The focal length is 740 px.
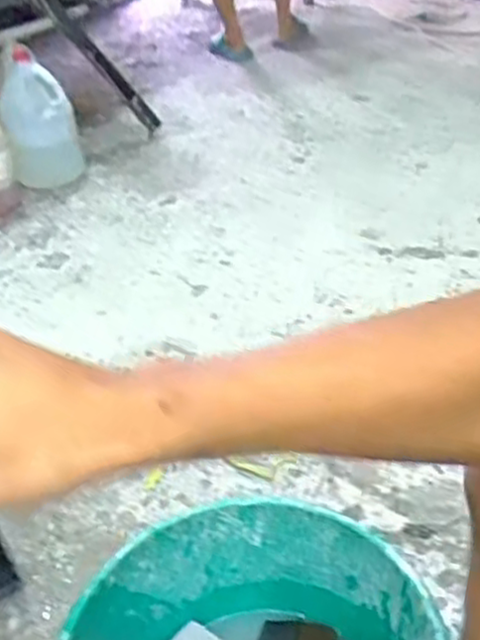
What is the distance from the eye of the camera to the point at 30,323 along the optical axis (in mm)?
1374

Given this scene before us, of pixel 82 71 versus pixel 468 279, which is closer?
pixel 468 279

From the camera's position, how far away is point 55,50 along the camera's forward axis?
253.5 centimetres

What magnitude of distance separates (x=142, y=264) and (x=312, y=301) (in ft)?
1.233

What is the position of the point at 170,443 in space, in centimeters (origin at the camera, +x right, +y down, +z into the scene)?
(-2.9, 5.2, 31.5)

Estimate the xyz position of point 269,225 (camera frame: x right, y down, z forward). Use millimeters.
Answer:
(64, -205, 1608)

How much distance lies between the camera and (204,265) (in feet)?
4.891

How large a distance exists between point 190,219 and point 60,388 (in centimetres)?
136.7

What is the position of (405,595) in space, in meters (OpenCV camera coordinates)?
(0.131, 0.219, 0.577)

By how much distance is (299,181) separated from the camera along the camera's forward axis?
1.762m

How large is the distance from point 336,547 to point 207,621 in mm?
154

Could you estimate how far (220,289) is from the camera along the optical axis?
139.6 cm

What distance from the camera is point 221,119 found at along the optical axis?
6.925 feet

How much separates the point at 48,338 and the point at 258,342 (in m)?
0.369

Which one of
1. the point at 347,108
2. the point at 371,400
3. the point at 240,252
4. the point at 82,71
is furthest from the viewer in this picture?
the point at 82,71

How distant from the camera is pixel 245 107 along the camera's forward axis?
219.5 centimetres

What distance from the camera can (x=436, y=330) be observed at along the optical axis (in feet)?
1.069

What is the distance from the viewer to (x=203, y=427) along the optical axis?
316 mm

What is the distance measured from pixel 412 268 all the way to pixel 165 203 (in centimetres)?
64.1

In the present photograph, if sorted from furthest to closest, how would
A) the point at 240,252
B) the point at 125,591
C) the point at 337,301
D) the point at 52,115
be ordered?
the point at 52,115 > the point at 240,252 > the point at 337,301 > the point at 125,591

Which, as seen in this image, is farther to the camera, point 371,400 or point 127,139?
point 127,139

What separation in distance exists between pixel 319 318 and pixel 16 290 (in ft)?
1.941

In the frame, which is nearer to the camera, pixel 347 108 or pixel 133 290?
pixel 133 290
